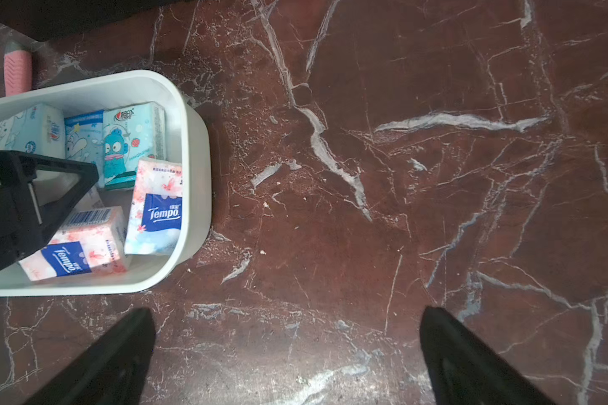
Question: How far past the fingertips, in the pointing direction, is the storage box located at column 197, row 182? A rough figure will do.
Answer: About 14 centimetres

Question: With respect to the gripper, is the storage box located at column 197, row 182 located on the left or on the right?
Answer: Left

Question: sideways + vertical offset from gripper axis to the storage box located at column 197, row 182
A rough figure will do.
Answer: Left 7 centimetres, then down 3 centimetres

